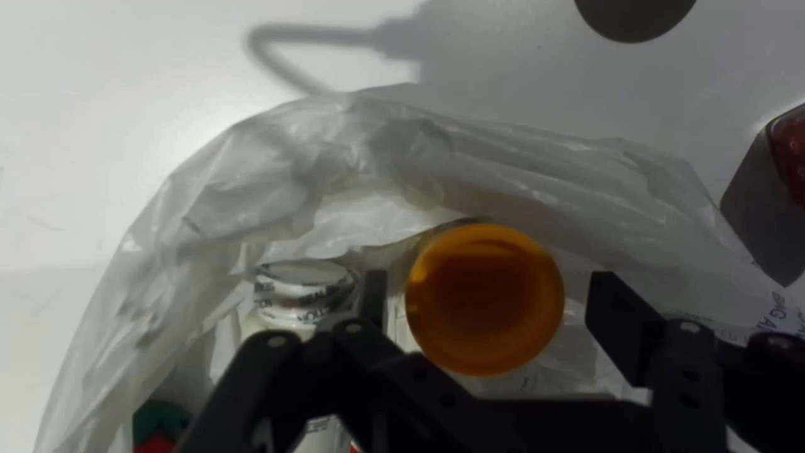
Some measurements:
the orange container width across - 0.050 metres.
measured depth of the orange container - 0.148 metres.
